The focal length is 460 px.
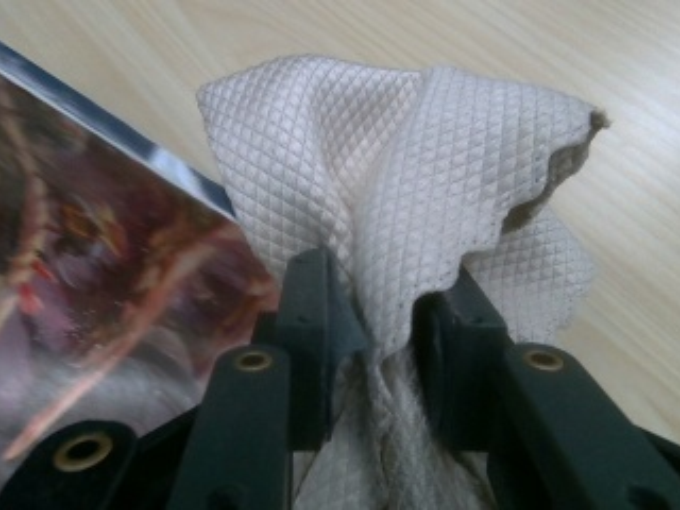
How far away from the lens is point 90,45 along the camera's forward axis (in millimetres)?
236

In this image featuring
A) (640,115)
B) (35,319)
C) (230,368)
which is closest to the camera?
(230,368)

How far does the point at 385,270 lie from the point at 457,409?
1.03 inches

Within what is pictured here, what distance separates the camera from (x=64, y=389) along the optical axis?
0.487ft

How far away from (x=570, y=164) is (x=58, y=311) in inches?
6.51

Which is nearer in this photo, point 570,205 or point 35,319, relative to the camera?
point 35,319

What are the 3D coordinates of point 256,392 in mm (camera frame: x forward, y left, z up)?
(61, 11, -18)

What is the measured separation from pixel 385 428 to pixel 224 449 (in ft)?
0.12

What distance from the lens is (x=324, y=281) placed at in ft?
0.27

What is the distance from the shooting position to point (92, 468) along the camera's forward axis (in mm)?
52

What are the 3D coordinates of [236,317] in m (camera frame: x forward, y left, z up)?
(0.158, 0.035, -0.022)

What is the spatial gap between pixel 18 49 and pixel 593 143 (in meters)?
0.29

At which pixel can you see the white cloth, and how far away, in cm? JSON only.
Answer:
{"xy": [398, 158], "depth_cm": 9.3}

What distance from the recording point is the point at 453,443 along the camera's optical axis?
0.08m

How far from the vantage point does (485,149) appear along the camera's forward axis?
0.09 m

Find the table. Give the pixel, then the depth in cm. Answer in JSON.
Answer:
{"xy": [619, 128], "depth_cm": 21.7}

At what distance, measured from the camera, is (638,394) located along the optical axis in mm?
161

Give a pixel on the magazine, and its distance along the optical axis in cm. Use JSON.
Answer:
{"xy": [13, 287], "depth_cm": 16.4}

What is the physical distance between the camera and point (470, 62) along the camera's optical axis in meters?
0.24

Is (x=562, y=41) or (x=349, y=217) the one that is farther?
(x=562, y=41)
